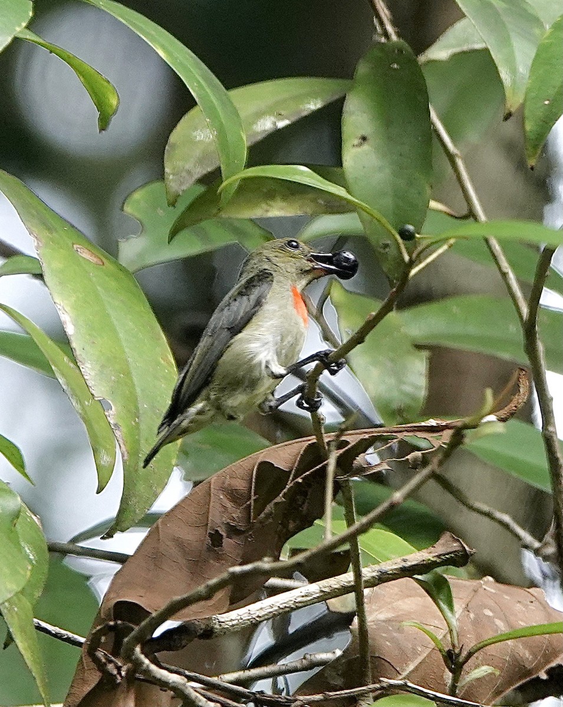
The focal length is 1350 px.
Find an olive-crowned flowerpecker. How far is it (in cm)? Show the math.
Pixel: (249, 338)
Edges: (145, 465), (312, 253)
Apparent size = √((312 − 145)² + (465 − 253)²) = 270 px
Real size ≈ 9.3 cm
Distance = focal length × real size ÷ apparent size = 1350 × 9.3 ÷ 270 = 46.5 cm
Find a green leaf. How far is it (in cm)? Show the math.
Pixel: (389, 145)
Edges: (385, 42), (391, 281)
Apparent size = √((391 − 385)² + (281 − 42)²) = 239 px
Real size ≈ 6.4 cm
Distance = focal length × real size ÷ apparent size = 1350 × 6.4 ÷ 239 = 36.2 cm
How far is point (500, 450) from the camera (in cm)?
45.0
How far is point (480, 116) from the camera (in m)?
0.489
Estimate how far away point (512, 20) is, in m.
0.368
